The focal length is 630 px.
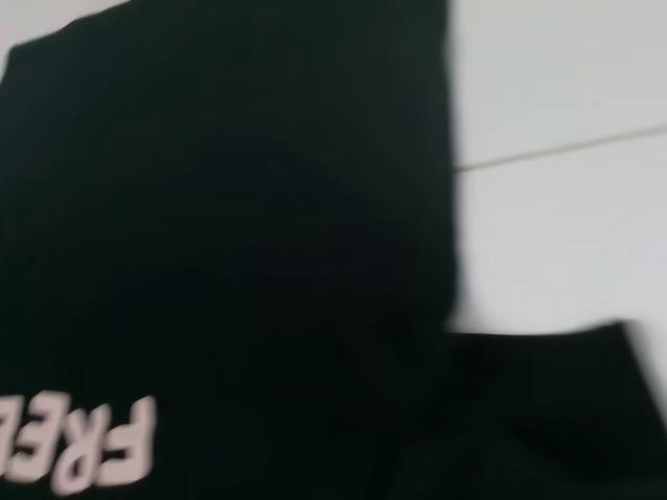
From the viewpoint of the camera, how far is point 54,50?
719 millimetres

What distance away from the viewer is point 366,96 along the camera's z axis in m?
0.432

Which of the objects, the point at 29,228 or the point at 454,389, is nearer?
the point at 454,389

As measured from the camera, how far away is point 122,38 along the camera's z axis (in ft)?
2.161

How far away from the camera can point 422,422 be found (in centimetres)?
29.2

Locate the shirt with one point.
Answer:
(229, 260)

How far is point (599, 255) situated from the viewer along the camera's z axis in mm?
296

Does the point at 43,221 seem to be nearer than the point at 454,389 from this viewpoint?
No

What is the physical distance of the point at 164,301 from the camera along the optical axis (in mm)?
415

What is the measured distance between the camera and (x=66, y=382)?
418 millimetres

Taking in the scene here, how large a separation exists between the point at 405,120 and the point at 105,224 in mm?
250

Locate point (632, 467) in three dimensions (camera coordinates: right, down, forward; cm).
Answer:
(11.2, 8.3, 24.6)

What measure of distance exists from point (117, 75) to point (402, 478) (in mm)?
496

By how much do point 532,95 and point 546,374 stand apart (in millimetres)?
171

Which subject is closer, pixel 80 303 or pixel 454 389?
pixel 454 389

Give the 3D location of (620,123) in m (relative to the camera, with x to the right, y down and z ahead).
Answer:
(0.145, -0.066, 0.330)

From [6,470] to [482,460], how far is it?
0.303 metres

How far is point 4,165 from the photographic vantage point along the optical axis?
24.61 inches
